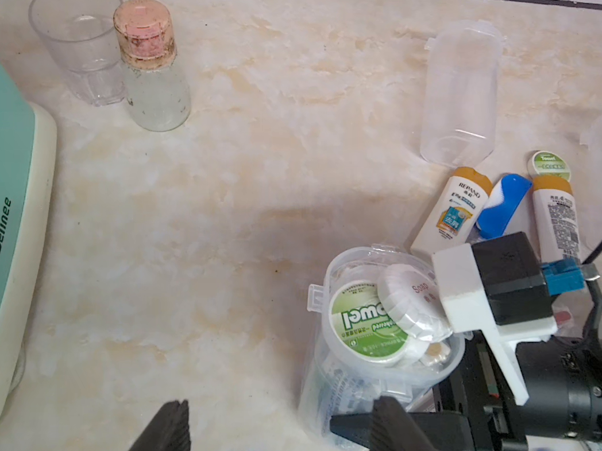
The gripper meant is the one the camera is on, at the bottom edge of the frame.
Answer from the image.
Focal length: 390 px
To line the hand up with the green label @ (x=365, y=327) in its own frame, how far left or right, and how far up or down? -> Move the gripper 4.6 centimeters right and 5.5 centimeters down.
